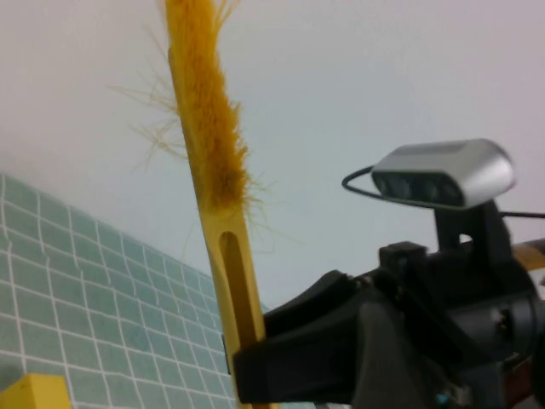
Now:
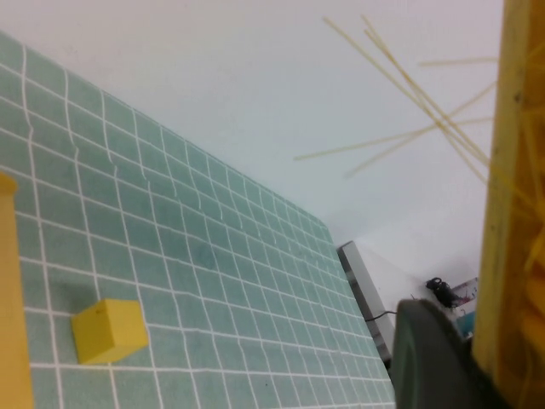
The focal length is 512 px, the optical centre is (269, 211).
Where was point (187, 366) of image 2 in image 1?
out of view
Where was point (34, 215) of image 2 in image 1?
out of view
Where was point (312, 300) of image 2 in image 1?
hidden
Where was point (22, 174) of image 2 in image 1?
out of view
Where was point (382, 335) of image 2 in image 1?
hidden
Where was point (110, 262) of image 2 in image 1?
[39, 345]
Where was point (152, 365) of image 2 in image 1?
out of view
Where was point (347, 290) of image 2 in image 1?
hidden
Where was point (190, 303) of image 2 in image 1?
[121, 384]
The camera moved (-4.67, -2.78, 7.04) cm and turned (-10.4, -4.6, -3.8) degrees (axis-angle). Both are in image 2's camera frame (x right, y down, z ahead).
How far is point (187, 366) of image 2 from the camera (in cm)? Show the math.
Same point in image 1: out of view, so can't triangulate
Depth ~ 55.0 cm
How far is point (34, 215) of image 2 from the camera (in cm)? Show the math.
Same point in image 1: out of view, so can't triangulate
Depth ~ 45.6 cm
